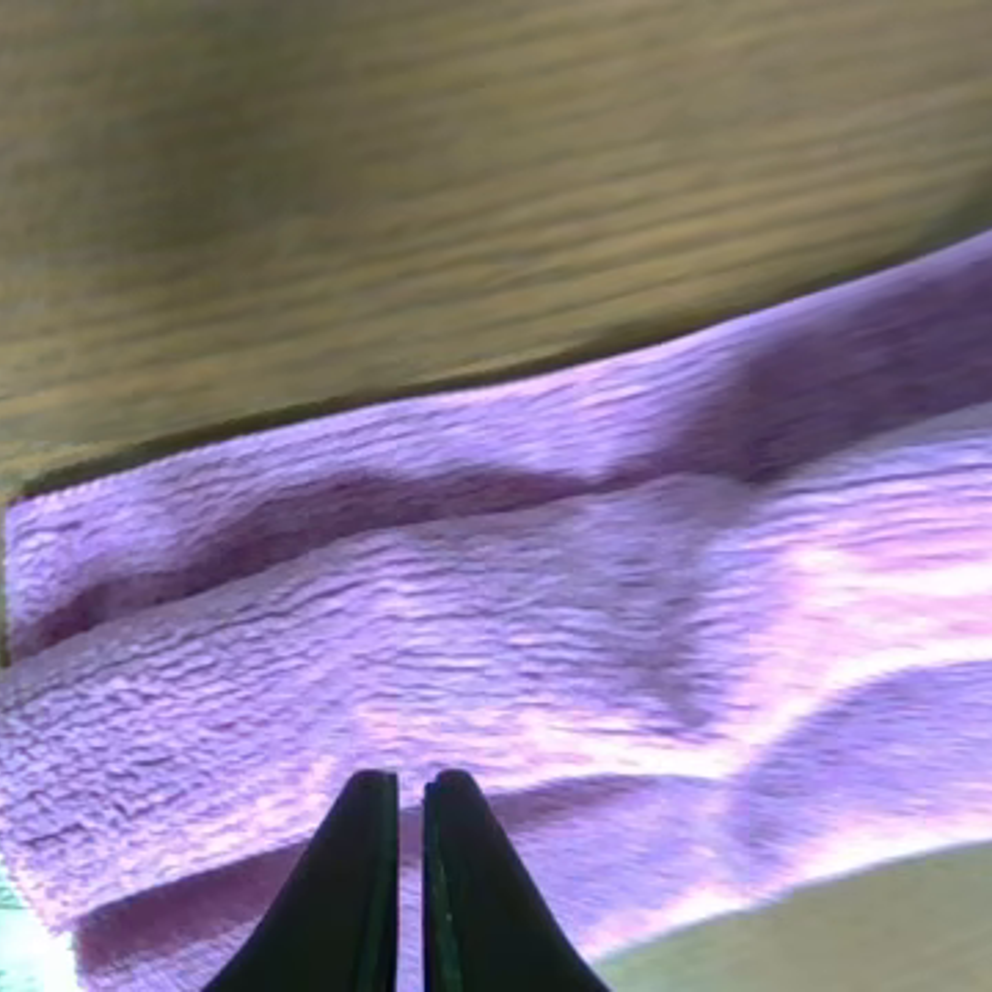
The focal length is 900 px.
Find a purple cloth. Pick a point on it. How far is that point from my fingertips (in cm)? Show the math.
Where the fingertips would meet: pixel (395, 814), depth ≈ 9.5 cm
Purple cloth: pixel (803, 582), depth ≈ 17.1 cm
Ahead = object depth - fingertip depth = 17.1 - 9.5 = 7.6 cm
Right of the fingertips ≈ 7.7 cm
Down from the fingertips ≈ -1.7 cm
Distance = √(ahead² + right² + down²) = √(7.6² + 7.7² + (-1.7)²) = 11.0 cm
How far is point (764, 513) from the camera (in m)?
0.171
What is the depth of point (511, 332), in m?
0.200
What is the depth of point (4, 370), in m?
0.181
